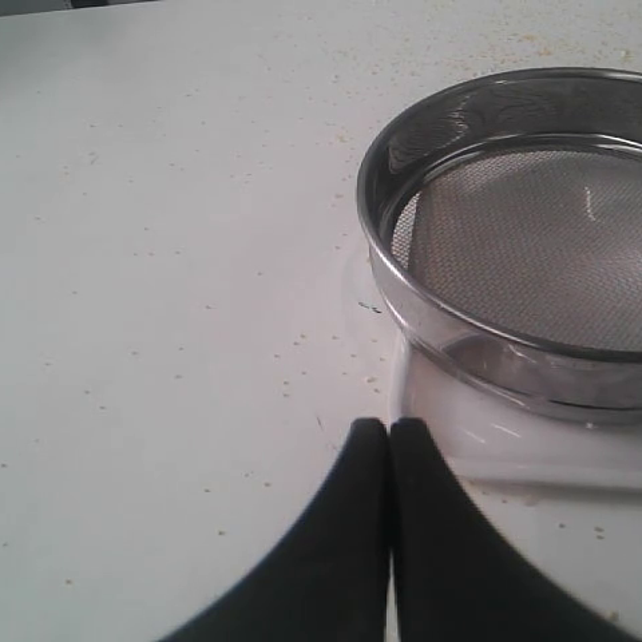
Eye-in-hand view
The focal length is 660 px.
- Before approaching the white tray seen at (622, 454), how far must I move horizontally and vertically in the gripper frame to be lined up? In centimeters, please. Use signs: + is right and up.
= 9.3, -7.7
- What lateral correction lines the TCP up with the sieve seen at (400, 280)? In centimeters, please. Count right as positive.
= 0.7
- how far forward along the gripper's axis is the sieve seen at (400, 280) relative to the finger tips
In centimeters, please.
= 14.5
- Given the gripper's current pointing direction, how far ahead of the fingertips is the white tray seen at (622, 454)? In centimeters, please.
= 11.8
